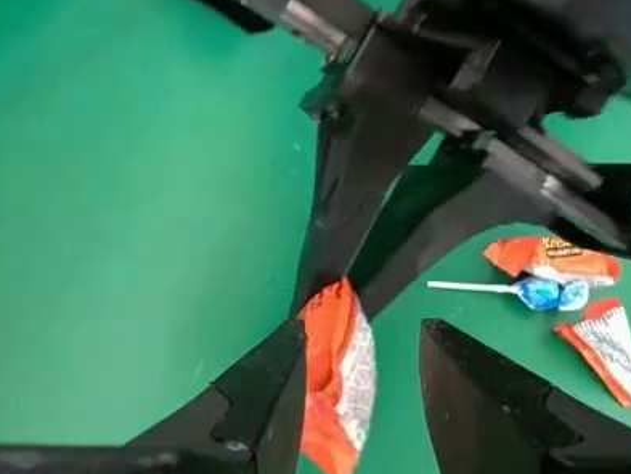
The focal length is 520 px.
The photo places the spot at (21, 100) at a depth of 30.2 cm.
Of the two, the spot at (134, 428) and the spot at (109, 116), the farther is the spot at (109, 116).
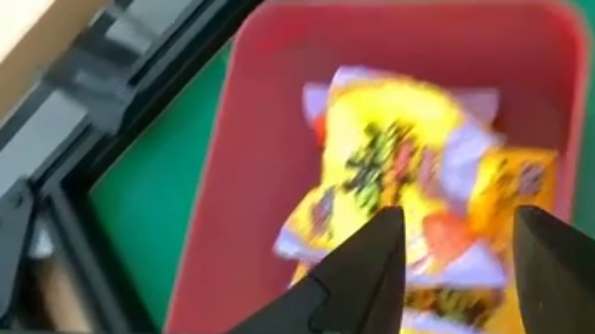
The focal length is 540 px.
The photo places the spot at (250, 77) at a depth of 21.1 cm.
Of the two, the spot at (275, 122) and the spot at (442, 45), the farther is the spot at (275, 122).
